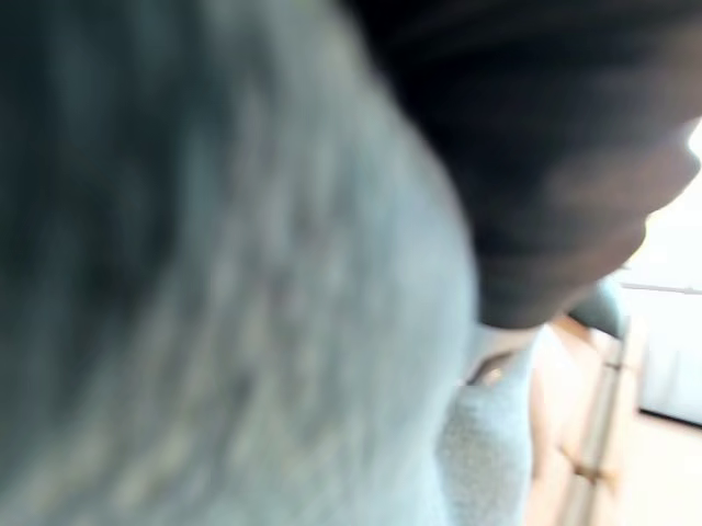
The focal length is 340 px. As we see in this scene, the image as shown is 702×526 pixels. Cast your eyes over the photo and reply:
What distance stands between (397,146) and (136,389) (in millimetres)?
60

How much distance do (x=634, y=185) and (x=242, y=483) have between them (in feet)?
0.292

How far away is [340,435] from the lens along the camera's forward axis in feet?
0.231

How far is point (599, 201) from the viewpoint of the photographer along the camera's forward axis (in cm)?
6.3

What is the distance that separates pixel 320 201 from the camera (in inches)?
2.39

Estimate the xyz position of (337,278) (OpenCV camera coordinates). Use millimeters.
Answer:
(-4, -1, 64)

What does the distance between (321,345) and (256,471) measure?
0.025 metres

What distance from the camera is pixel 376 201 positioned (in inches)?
2.62

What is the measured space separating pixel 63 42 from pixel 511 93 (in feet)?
0.193

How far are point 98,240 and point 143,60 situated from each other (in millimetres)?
24

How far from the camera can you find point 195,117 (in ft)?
0.155

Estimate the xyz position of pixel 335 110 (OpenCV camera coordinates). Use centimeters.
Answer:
(-0.4, -3.0, 6.0)

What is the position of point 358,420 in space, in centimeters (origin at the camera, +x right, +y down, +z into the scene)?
(0.0, 2.9, 7.2)

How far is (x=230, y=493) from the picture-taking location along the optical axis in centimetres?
6.1

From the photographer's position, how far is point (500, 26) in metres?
0.047

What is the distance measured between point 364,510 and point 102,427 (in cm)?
5.8

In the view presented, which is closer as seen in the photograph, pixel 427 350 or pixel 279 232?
pixel 279 232

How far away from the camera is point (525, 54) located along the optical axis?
0.048 meters

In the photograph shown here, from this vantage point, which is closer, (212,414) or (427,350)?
(212,414)

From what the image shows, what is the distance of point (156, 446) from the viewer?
0.177ft
